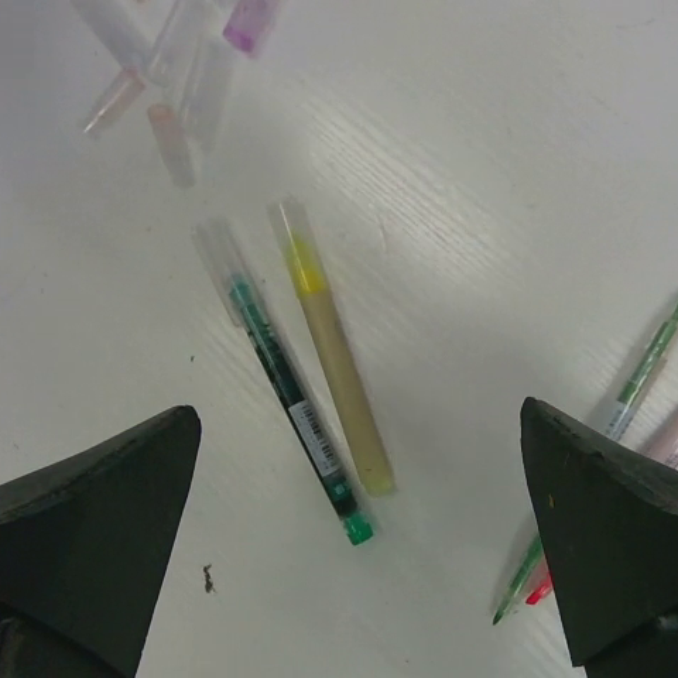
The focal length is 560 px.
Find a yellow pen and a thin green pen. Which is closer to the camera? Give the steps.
Yellow pen: pixel (287, 215), depth ≈ 22.4 cm
Thin green pen: pixel (626, 403), depth ≈ 19.5 cm
Comparison: 19.5 < 22.4
Closer to the camera: thin green pen
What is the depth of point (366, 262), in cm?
21.7
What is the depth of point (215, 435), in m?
0.231
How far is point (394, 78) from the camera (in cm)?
21.5
